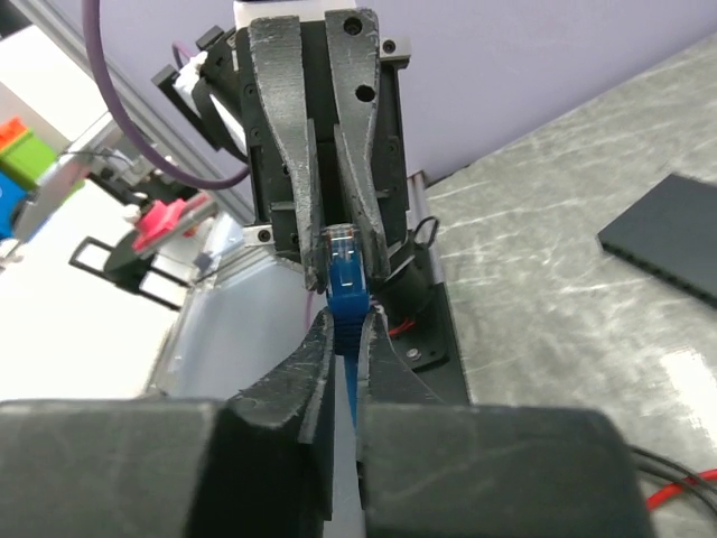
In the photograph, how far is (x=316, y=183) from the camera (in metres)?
0.147

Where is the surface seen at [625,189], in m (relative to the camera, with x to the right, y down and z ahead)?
(0.289, -0.086, 0.489)

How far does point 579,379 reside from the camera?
0.380m

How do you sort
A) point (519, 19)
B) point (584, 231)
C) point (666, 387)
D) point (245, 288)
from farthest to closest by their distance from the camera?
point (245, 288)
point (519, 19)
point (584, 231)
point (666, 387)

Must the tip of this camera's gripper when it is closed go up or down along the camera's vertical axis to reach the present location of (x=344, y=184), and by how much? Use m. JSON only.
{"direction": "up", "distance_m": 0.046}

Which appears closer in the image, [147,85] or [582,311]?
[582,311]

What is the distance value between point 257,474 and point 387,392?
0.124 feet

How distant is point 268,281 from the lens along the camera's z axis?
2.692 ft

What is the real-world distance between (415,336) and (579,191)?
26.4 centimetres

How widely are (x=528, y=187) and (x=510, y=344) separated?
242mm

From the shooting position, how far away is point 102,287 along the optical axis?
2.208 metres

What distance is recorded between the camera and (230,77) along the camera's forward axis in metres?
0.252

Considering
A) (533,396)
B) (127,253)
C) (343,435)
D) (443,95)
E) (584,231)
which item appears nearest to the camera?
(343,435)

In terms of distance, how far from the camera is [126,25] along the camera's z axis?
1.941ft

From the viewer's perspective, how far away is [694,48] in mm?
581

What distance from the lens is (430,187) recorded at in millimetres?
718

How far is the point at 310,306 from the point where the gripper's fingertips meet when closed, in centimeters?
54.0

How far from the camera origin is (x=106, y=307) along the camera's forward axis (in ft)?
7.191

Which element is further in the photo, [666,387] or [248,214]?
[248,214]

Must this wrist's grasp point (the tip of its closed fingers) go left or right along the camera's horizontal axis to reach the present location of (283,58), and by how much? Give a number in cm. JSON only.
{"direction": "left", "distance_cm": 2.8}

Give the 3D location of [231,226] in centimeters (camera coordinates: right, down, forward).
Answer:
(-33.7, -9.9, 109.6)

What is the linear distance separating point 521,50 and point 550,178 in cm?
20.9

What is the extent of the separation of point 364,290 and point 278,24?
120mm

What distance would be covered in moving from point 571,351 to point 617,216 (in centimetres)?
14.7

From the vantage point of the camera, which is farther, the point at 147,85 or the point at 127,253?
the point at 127,253

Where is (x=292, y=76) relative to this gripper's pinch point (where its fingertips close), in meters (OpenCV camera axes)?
(-0.024, -0.092, 0.022)

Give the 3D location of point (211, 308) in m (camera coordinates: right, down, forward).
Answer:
(-0.313, 0.085, 0.883)
